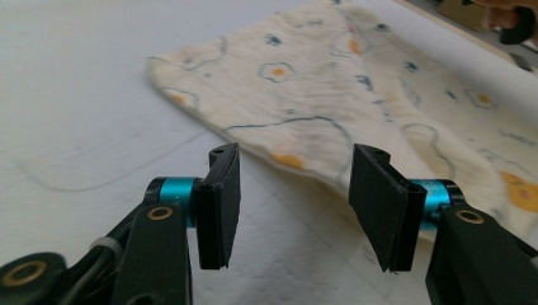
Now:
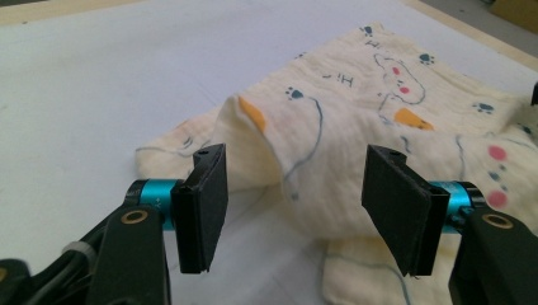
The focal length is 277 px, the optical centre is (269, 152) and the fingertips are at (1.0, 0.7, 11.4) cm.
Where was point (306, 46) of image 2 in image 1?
[281, 8]
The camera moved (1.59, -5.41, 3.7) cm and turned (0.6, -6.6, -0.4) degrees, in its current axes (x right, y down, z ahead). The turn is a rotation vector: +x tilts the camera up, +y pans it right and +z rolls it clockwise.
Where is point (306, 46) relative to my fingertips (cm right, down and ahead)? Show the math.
Match in image 1: (281, 8)
Lens distortion: small
Without the rotation = (281, 8) rotated by (-0.6, 6.6, 0.4) degrees = (314, 10)
Parallax in y = 10 - 46 = -36 px
Pixels from centre = 10 - 152 = -142 px
Depth = (focal length * move down - pixels from centre * move ahead) / parallax = (277 * (-5.41) - (-142) * 3.7) / (-36) = (-1498.57 - (-525.4)) / (-36) = -973.17 / (-36) = 27.0 cm
Right of the camera ≈ 3.7 cm
Down from the camera ≈ -10.5 cm
Offset = (right, down, depth) - fingertips = (3.7, -10.5, 27.0) - (1.0, 0.7, 11.4) = (2.7, -11.2, 15.6) cm
Between the fingers? no
